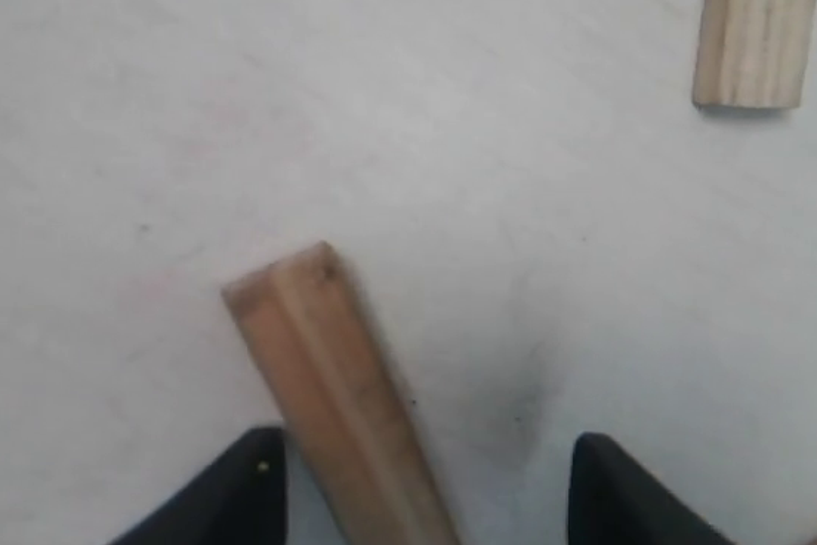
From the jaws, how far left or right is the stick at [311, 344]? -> 0.019 m left
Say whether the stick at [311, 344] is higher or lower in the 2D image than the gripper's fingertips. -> higher
